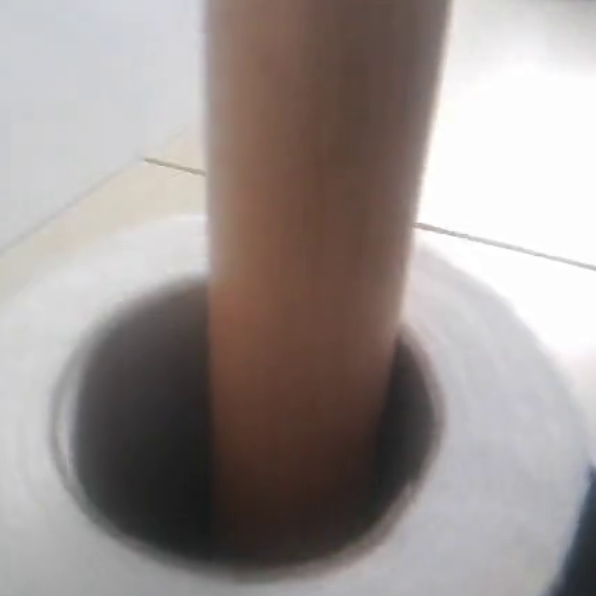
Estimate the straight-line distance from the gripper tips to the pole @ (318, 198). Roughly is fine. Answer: The gap from the gripper tips to the pole @ (318, 198) is around 0.07 m.
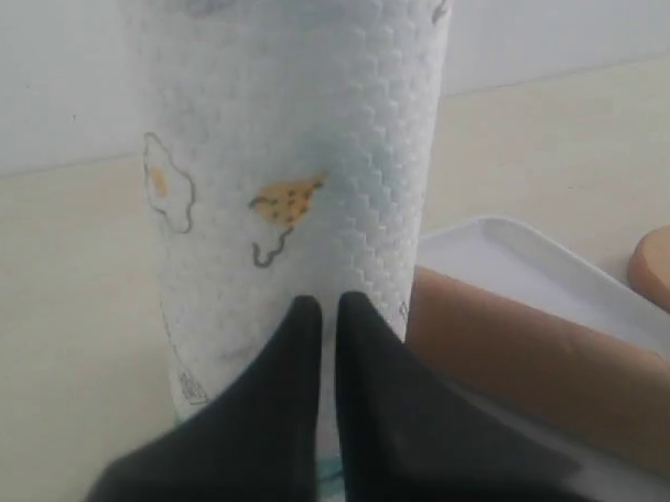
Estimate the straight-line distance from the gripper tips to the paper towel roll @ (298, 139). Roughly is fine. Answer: The gap from the gripper tips to the paper towel roll @ (298, 139) is around 0.05 m.
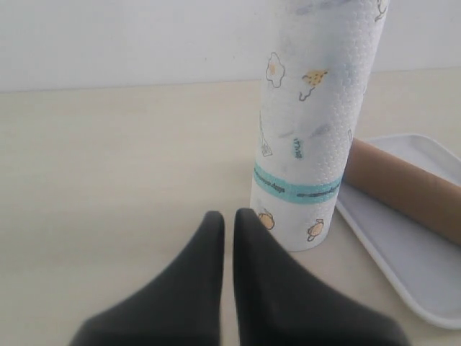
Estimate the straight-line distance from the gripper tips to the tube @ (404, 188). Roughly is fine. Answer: The gap from the gripper tips to the tube @ (404, 188) is around 0.30 m.
